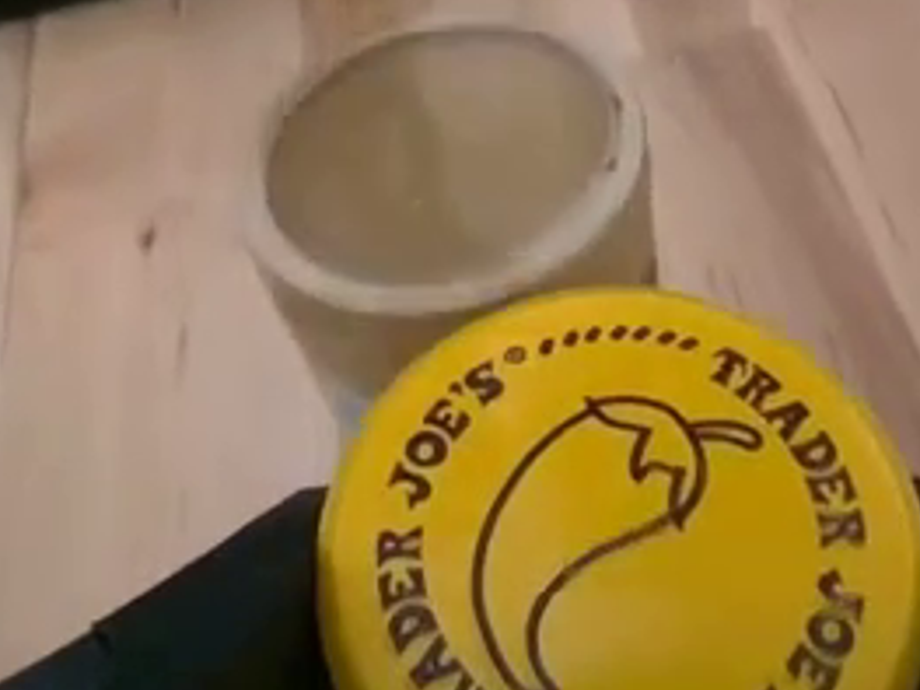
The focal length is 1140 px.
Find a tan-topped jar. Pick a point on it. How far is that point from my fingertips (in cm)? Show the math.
Where the fingertips would meet: at (621, 536), depth: about 11.0 cm
Tan-topped jar: at (453, 187), depth: about 15.9 cm
Forward = object depth - fingertip depth = 15.9 - 11.0 = 4.9 cm
Right of the fingertips: about -1.9 cm
Down from the fingertips: about -4.0 cm
Total distance = sqrt(forward^2 + right^2 + down^2) = sqrt(4.9^2 + (-1.9)^2 + (-4.0)^2) = 6.6 cm
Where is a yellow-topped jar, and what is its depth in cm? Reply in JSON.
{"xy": [617, 597], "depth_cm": 8.4}
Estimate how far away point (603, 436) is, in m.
0.09
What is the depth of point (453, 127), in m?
0.17
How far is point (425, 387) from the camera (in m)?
0.09
